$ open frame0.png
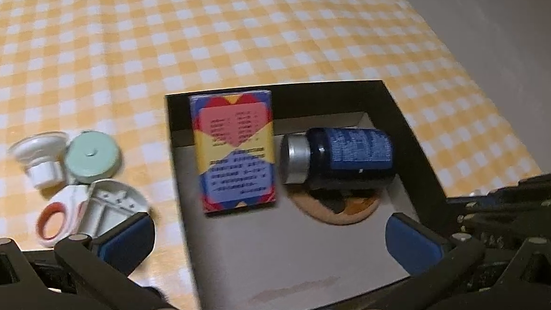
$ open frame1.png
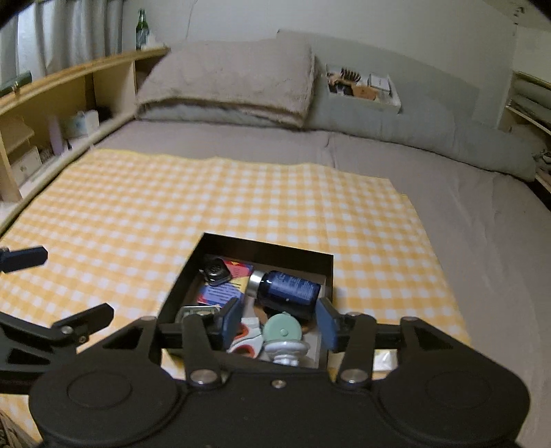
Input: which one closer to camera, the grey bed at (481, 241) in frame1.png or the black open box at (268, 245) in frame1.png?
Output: It looks like the black open box is nearer.
